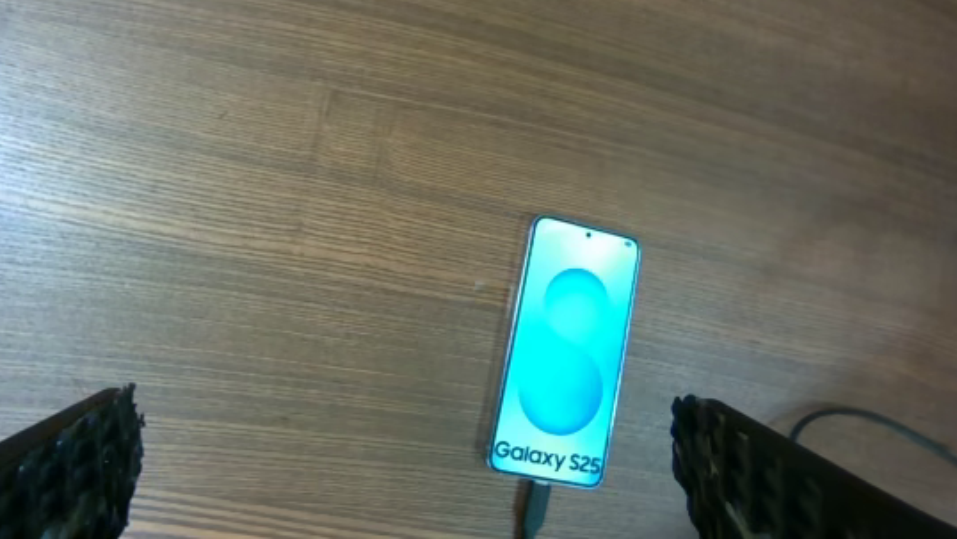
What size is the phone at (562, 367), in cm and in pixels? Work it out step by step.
Actual size ≈ 14.5 cm
Edges: (544, 478), (587, 226)
Size in the image = √((587 − 544)² + (478 − 226)²) = 256 px
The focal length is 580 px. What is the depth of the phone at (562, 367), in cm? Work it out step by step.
Depth = focal length × actual size / size in the image = 580 × 14.5 / 256 = 32.9 cm
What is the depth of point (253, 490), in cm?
29.2
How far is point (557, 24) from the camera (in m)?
0.361
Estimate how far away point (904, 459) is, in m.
0.384
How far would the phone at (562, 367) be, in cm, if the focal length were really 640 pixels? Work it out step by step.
Depth = focal length × actual size / size in the image = 640 × 14.5 / 256 = 36.2 cm
